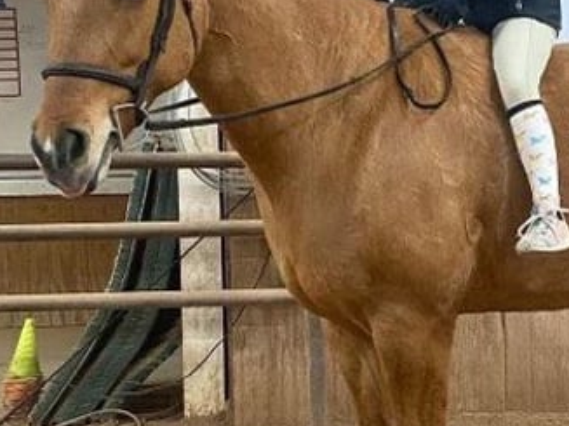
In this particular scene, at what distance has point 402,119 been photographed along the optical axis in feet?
7.92

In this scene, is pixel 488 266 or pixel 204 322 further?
pixel 204 322

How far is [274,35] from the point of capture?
2402 millimetres

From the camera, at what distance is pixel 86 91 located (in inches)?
82.9

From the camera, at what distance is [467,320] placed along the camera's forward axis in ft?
13.1

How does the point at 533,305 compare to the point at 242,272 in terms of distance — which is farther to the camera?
the point at 242,272

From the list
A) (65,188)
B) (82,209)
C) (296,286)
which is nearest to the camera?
(65,188)

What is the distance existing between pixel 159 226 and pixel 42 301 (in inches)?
25.6

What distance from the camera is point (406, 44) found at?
2.51m

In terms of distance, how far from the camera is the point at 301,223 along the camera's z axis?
2395mm

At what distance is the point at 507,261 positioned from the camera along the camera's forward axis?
8.30 feet

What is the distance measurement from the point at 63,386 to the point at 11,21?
301 centimetres

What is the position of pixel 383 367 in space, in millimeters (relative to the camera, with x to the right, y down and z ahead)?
(248, 386, 2388)

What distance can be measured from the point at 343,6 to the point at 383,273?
721 millimetres

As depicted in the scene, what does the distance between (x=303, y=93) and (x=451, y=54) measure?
445mm

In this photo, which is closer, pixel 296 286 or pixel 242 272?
pixel 296 286

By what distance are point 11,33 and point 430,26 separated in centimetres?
449

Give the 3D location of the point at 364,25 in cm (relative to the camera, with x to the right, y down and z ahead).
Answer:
(21, -49, 251)

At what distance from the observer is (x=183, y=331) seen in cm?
426

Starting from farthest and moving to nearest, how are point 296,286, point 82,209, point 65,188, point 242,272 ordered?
point 82,209, point 242,272, point 296,286, point 65,188

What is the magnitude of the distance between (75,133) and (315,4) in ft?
2.44

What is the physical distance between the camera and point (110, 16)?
2127mm

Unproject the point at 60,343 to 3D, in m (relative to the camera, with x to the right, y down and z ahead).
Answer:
(-1.35, 0.79, 6.17)
